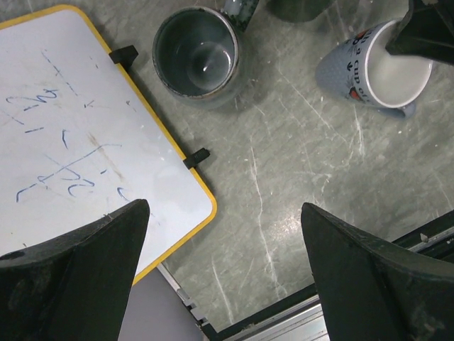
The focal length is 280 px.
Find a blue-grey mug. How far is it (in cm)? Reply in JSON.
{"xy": [201, 56], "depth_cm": 32.7}
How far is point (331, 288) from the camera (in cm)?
10.4
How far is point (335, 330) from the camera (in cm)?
10.0
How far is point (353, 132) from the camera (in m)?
0.33
